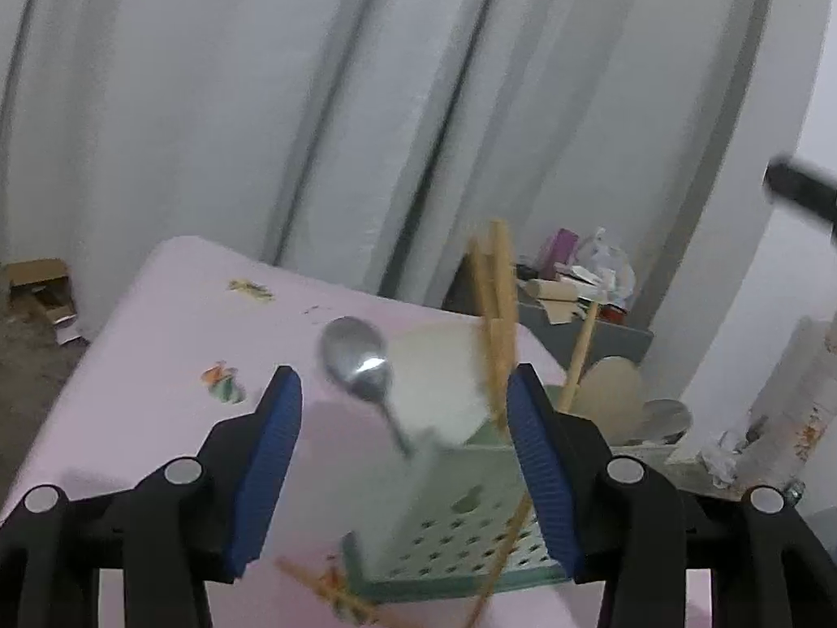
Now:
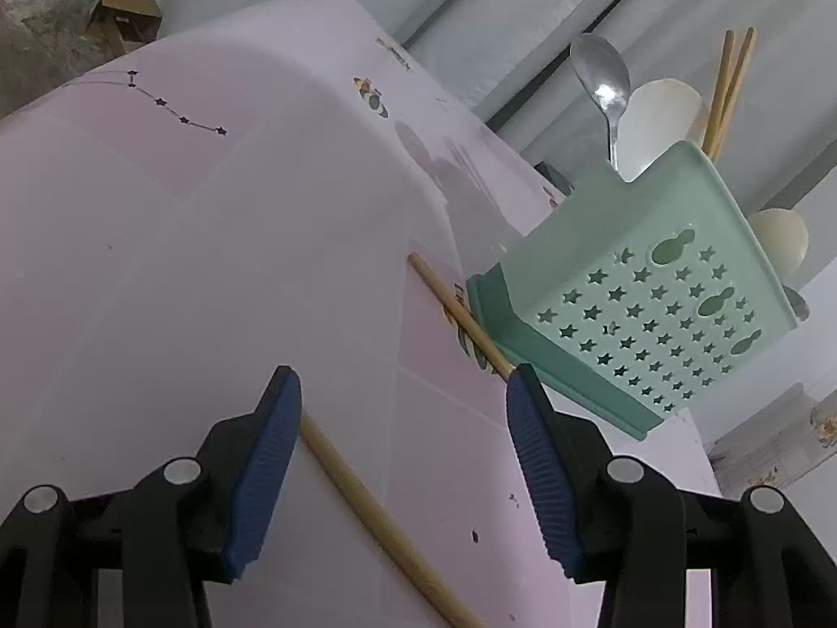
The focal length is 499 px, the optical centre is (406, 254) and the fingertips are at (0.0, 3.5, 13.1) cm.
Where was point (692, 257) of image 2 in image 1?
[487, 505]
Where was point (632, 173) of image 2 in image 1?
[416, 439]
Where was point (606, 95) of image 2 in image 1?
[373, 366]
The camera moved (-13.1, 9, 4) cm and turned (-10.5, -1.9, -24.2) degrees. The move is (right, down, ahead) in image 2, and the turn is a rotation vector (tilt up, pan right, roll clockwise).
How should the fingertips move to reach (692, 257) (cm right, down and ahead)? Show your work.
Match in image 1: (487, 505)
Lens distortion: too large to triangulate
Depth by eye ≈ 21.5 cm
Right of the camera ≈ 13.9 cm
Down from the camera ≈ 0.1 cm
Offset = (right, down, depth) - fingertips = (13.9, 0.1, 21.5) - (0.0, 3.5, 13.1) = (13.9, -3.4, 8.4) cm
If I closed now, would that point be between the fingertips? no
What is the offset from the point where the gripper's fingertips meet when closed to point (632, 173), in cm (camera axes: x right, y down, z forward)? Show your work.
Match in image 1: (416, 439)
Lens distortion: too large to triangulate
Depth by eye ≈ 23.3 cm
Right of the camera ≈ 11.5 cm
Down from the camera ≈ -4.1 cm
Offset = (right, down, depth) - fingertips = (11.5, -4.1, 23.3) - (0.0, 3.5, 13.1) = (11.5, -7.6, 10.2) cm
If I closed now, would that point be between the fingertips? no
